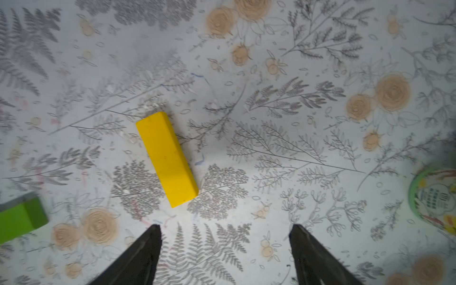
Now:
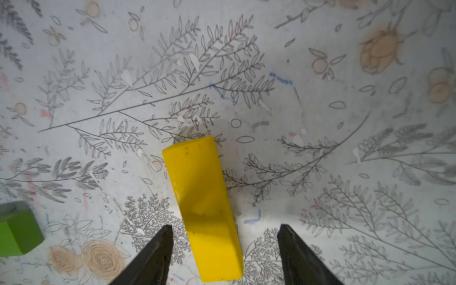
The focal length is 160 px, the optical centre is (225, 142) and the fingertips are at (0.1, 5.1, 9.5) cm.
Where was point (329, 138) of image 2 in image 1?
[229, 101]
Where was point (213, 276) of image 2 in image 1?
[178, 201]
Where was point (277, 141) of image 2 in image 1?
[202, 109]
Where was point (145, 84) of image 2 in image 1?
[122, 91]
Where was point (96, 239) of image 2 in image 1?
[92, 208]
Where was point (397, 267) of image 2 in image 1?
[289, 170]
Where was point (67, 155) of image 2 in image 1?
[70, 147]
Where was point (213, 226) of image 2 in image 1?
[174, 168]
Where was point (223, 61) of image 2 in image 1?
[165, 71]
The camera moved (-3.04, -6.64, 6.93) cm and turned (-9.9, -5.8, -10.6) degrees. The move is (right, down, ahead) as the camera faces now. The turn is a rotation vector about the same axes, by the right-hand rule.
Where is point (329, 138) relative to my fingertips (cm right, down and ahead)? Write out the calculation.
Same point in image 1: (229, 101)
Lens distortion: small
Corrected for the turn = (229, 101) rotated by (9.9, 5.8, 10.6) degrees = (257, 73)
Disparity in x = 257 - 329 = -72 px
Pixels from centre = 257 - 225 = 32 px
Depth = (focal length * move right - pixels from centre * move ahead) / disparity = (160 * (-3.04) - 32 * 6.93) / (-72) = (-486.4 - 221.76) / (-72) = -708.16 / (-72) = 9.8 cm
Right of the camera = (x - centre x) * depth / focal length = (329 - 225) * 9.8 / 160 = 6.4 cm
Down from the camera = (y - centre y) * depth / focal length = (138 - 142) * 9.8 / 160 = -0.2 cm
Offset = (right, down, depth) - fingertips = (6.4, -0.2, 9.8) - (0.1, 5.1, 9.5) = (6.3, -5.3, 0.3) cm
Would closing now pinch that exact spot? no
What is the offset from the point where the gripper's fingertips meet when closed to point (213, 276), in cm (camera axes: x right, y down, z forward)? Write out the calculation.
Same point in image 1: (178, 201)
Lens distortion: small
Corrected for the turn = (178, 201) rotated by (9.9, 5.8, 10.6) degrees = (190, 163)
Disparity in y = 163 - 276 = -113 px
Pixels from centre = 163 - 142 = 21 px
Depth = (focal length * move down - pixels from centre * move ahead) / disparity = (160 * (-6.64) - 21 * 6.93) / (-113) = (-1062.4 - 145.53) / (-113) = -1207.93 / (-113) = 10.7 cm
Right of the camera: about -0.8 cm
Down from the camera: about 8.4 cm
Offset = (right, down, depth) - fingertips = (-0.8, 8.4, 10.7) - (0.1, 5.1, 9.5) = (-0.9, 3.3, 1.2) cm
Would closing now pinch that exact spot? no
